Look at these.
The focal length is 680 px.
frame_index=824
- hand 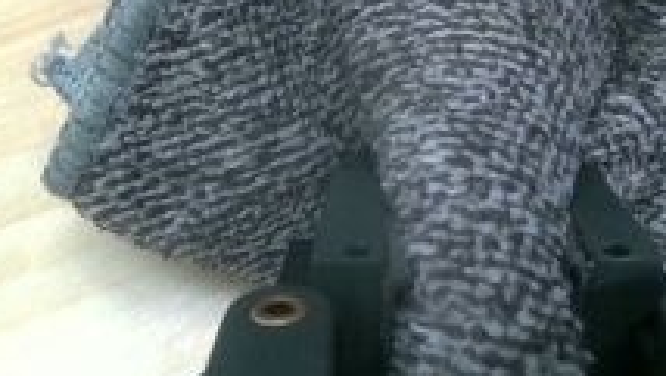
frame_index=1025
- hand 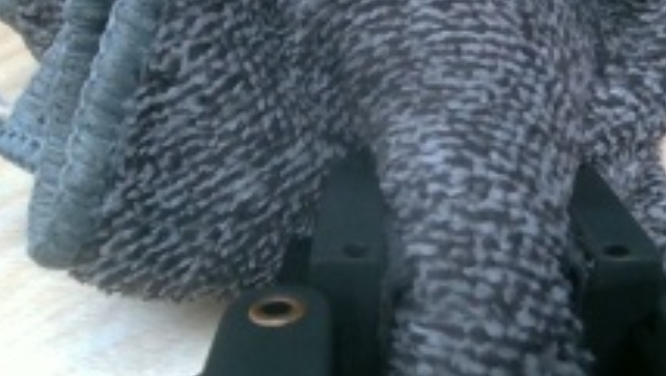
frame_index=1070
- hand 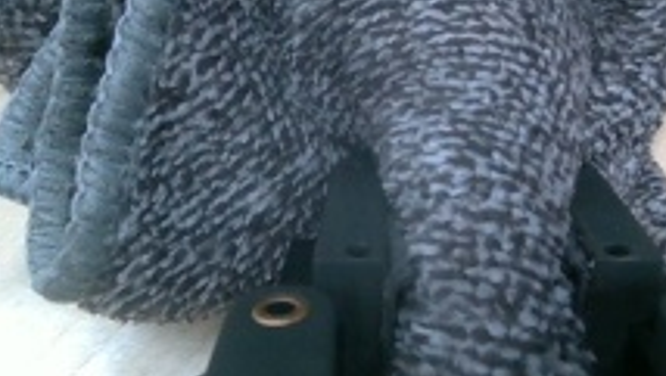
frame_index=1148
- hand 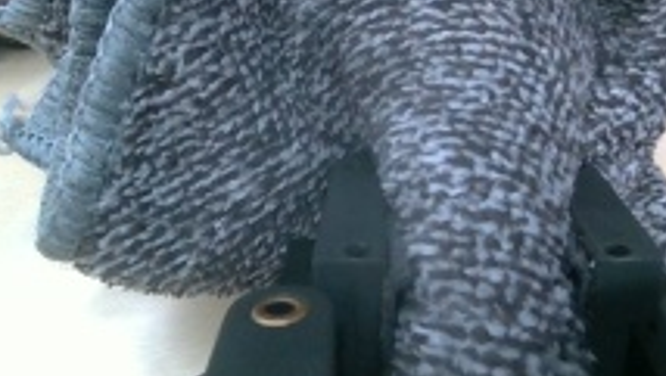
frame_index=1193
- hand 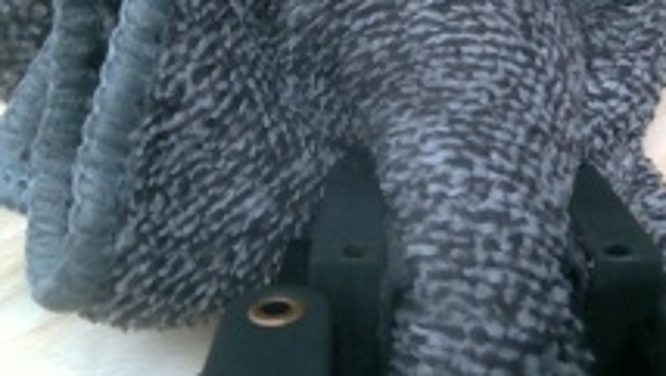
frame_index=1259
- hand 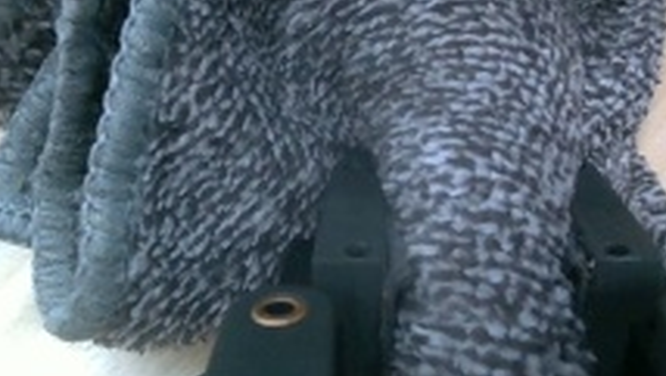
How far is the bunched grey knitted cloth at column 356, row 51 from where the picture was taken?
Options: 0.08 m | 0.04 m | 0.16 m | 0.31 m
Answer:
0.08 m
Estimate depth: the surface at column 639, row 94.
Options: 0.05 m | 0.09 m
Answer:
0.09 m
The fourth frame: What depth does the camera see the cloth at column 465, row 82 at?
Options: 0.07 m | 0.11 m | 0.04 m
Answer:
0.07 m
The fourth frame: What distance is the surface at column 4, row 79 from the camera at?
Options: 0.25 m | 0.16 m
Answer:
0.16 m
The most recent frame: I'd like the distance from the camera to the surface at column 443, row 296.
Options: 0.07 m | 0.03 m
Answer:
0.07 m
